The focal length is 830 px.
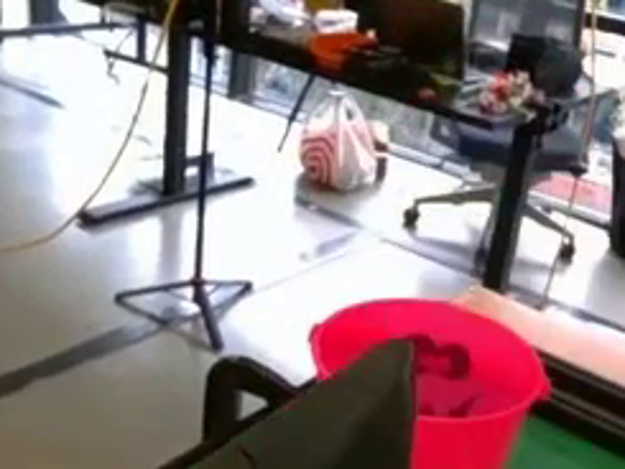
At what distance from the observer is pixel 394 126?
3788mm

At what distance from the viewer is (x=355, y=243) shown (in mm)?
3036

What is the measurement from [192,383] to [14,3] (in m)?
3.089

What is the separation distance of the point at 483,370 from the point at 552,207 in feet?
9.776

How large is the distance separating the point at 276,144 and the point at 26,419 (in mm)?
2138

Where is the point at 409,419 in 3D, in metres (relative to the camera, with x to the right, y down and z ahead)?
(0.012, 0.023, 0.102)

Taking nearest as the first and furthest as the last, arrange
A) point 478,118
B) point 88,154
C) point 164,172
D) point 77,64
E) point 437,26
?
1. point 478,118
2. point 437,26
3. point 164,172
4. point 88,154
5. point 77,64

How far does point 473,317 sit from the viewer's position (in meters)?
0.575

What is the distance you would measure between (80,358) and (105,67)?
8.552 ft

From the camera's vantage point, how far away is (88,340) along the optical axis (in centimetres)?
232.1

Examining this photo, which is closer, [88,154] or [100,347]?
[100,347]

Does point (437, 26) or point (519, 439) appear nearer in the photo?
point (519, 439)

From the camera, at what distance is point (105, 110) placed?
402.5 cm

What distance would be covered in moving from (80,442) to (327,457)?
197.3cm

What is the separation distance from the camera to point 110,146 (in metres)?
3.642

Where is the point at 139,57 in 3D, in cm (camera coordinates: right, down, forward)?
(-87.9, -93.2, 459.0)

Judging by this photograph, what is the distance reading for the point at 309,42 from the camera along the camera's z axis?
2256mm

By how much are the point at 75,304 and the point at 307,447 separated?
2494 millimetres

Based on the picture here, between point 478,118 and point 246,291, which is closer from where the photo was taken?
point 478,118

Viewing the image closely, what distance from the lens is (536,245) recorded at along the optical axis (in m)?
3.088

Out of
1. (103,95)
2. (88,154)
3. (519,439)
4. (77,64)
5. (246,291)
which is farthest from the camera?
(77,64)

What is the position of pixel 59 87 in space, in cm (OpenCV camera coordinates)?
(-117.6, -70.4, 426.1)

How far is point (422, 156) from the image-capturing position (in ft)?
12.296
